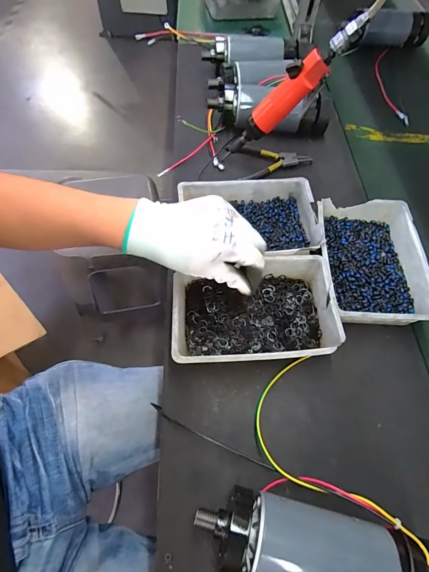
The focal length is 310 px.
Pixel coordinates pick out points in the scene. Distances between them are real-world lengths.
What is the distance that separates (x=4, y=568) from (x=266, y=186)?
0.615 metres

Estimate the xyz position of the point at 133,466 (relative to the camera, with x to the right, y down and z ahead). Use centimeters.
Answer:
(-13.3, 29.6, 50.3)

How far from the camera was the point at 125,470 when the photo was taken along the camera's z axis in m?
0.502

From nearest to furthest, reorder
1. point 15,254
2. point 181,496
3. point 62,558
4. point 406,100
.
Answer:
point 181,496 < point 62,558 < point 406,100 < point 15,254

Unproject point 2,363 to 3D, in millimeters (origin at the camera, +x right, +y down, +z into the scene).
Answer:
(-603, 223, 897)

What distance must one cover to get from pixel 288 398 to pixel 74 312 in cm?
115.8

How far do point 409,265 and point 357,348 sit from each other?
6.19 inches

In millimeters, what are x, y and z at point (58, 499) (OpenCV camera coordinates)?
(-222, 305, 439)

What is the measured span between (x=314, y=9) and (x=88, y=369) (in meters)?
0.998

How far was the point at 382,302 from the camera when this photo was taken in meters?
0.439

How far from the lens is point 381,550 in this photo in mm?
251

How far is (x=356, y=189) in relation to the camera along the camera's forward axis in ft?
1.846

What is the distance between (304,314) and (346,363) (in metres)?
0.084

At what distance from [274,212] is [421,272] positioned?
233 millimetres

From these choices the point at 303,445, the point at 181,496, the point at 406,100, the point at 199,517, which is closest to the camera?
the point at 199,517

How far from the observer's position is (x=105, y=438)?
1.554 ft

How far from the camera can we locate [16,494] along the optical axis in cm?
38.7

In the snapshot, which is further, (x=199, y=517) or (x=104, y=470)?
(x=104, y=470)

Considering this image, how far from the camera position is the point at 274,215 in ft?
1.700

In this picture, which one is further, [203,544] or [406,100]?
[406,100]

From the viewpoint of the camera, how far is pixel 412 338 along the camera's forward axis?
430mm

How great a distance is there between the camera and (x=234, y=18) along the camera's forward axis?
920 mm

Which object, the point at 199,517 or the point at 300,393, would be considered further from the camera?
the point at 300,393
